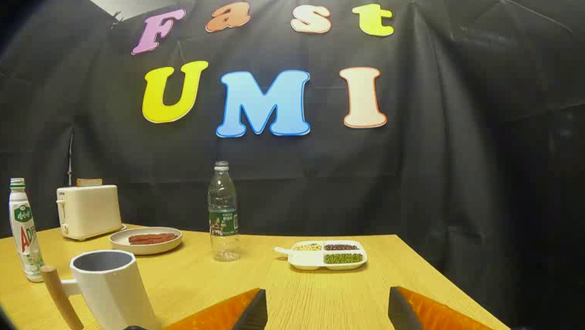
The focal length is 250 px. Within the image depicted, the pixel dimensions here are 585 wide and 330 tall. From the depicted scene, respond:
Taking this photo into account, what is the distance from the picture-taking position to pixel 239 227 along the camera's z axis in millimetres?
866

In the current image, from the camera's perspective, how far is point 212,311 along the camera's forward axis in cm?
10.5

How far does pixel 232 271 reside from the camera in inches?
16.42

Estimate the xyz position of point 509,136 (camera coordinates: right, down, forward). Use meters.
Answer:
(0.617, -0.121, 0.529)

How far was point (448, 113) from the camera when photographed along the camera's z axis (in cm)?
72.1

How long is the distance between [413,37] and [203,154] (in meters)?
0.992

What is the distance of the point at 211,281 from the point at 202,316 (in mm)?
317

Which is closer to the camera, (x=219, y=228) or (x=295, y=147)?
(x=219, y=228)

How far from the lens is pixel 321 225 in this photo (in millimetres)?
835

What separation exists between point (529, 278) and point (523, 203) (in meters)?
0.257

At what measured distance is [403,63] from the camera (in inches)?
33.43

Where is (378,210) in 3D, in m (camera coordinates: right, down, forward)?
(0.293, 0.176, 0.815)

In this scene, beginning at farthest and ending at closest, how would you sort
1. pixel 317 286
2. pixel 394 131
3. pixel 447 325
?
1. pixel 394 131
2. pixel 317 286
3. pixel 447 325

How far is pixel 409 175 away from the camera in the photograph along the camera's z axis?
798mm

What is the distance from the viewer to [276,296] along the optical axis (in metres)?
0.321

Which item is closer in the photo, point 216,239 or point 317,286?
point 317,286

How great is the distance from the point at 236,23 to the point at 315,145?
0.790m
